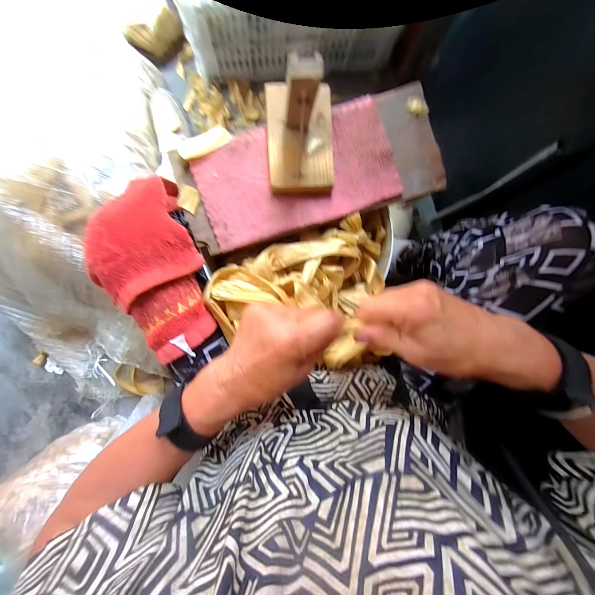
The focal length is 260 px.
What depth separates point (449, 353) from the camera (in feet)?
0.655

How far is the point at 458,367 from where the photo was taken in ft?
0.657

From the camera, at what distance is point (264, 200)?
37.8 centimetres

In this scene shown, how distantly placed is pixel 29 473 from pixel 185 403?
1.968ft

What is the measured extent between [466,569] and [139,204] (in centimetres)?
42.9

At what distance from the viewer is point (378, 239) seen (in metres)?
0.440

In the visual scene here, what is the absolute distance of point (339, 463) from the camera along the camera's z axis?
22.3 centimetres

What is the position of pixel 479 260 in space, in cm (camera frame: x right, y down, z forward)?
(24.5, -4.9, 35.4)

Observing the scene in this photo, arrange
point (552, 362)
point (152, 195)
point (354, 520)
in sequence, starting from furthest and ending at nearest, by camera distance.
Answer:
point (152, 195) > point (552, 362) > point (354, 520)

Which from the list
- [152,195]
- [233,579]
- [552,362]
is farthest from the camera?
[152,195]

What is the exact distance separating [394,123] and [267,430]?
18.00 inches

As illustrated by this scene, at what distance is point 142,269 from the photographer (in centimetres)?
30.9

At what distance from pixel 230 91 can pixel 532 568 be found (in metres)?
0.916

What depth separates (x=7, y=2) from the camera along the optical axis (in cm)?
71.5

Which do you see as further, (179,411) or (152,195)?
(152,195)

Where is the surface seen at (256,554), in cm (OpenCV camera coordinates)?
(-2.6, 16.4, 16.8)

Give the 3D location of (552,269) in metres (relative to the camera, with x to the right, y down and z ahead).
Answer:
(0.286, -0.032, 0.295)

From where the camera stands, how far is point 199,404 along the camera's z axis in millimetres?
228

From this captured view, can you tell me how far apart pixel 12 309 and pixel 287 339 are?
72.0cm

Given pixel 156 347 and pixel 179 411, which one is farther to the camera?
pixel 156 347

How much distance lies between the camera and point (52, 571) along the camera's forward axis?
18.4 centimetres

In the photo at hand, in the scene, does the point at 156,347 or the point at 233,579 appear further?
the point at 156,347

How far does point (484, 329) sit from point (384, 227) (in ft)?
0.881
